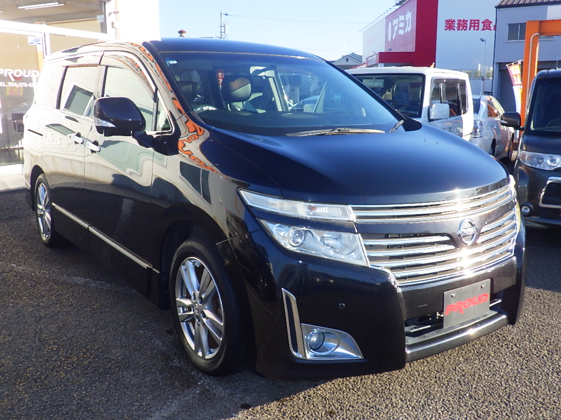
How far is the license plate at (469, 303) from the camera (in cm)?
248.2
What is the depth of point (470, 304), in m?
2.47
